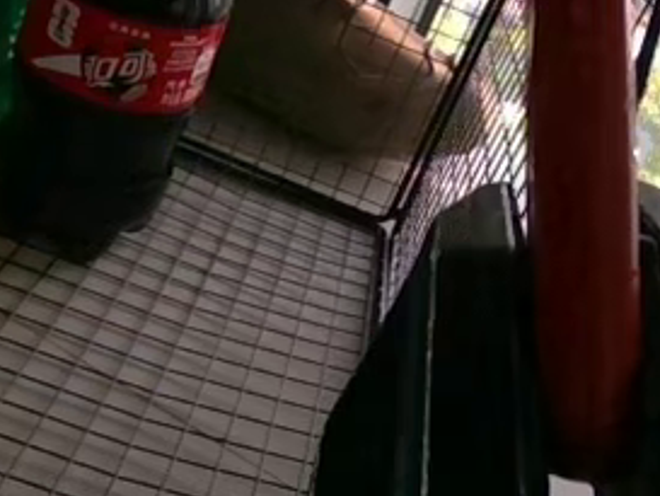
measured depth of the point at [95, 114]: 30.2 centimeters
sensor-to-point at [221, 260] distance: 37.3 centimeters
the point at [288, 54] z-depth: 45.9 centimeters
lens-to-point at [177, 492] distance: 27.6 centimeters
